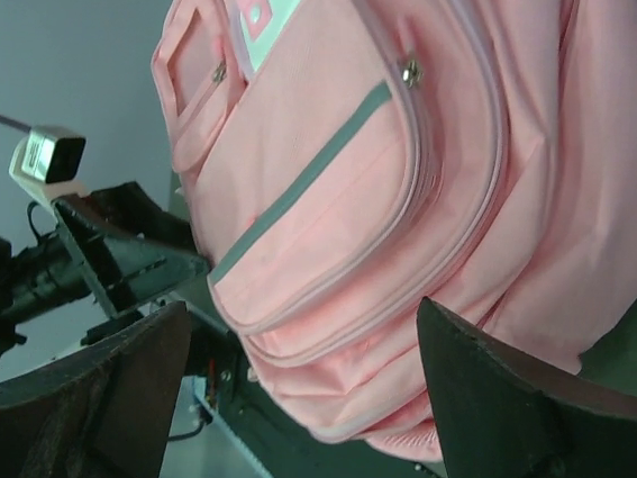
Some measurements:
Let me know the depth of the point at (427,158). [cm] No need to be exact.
about 17 centimetres
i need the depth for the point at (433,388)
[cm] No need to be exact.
about 13 centimetres
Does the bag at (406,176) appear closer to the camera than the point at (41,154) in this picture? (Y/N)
Y
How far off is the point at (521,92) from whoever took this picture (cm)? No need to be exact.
about 16 centimetres
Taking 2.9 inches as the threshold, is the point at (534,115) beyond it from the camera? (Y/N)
Y
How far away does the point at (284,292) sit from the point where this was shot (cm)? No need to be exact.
about 25 centimetres
